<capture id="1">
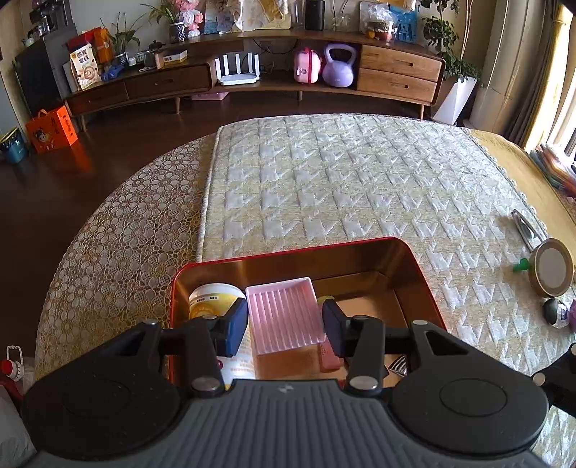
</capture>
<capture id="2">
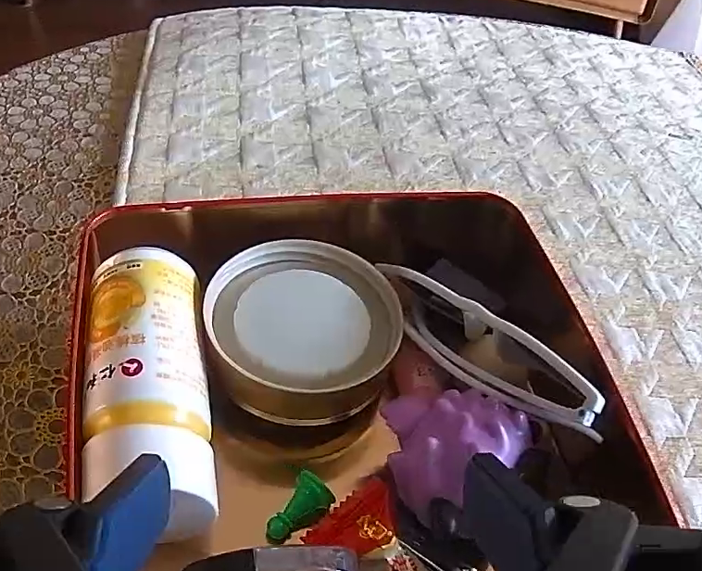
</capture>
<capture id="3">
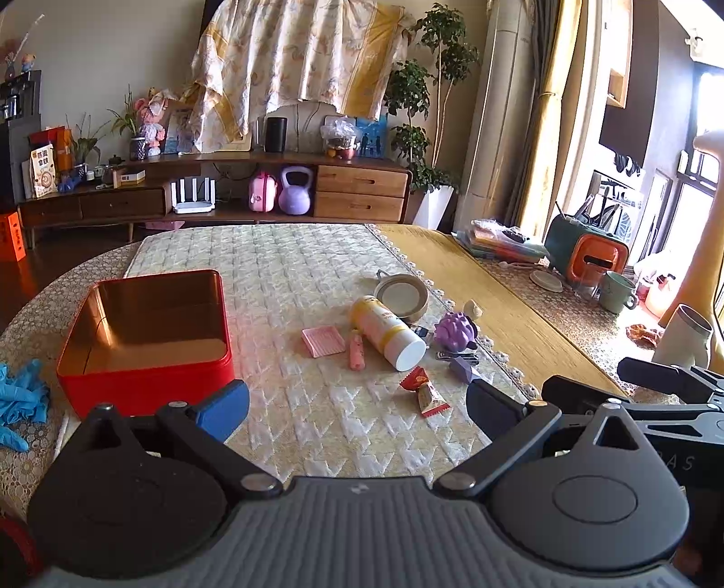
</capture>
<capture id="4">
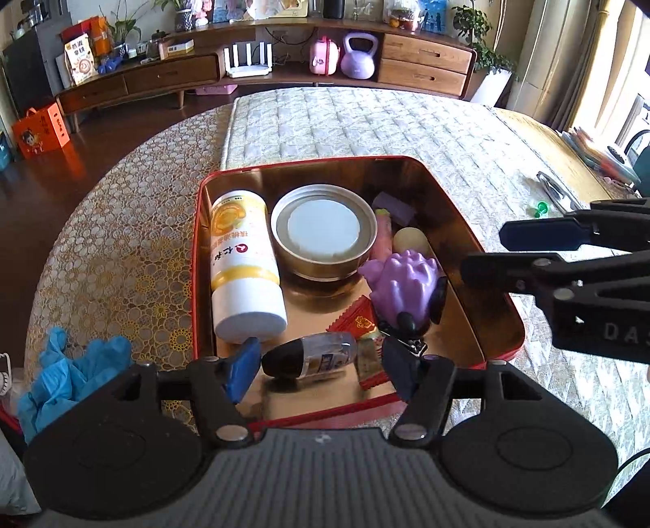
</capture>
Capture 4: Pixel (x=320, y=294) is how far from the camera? around 22.7 centimeters
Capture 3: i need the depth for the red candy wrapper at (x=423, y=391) around 34.5 centimeters
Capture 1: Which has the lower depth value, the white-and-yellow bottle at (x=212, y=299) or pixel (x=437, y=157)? the white-and-yellow bottle at (x=212, y=299)
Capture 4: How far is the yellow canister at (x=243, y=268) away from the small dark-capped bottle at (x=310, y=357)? around 6.6 centimeters
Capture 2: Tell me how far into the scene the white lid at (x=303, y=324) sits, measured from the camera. around 26.5 centimeters
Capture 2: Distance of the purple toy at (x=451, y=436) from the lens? around 22.1 centimeters
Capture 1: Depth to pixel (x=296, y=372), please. around 19.8 centimeters
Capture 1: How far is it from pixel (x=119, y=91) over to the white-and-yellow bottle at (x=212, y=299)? around 180.9 centimeters
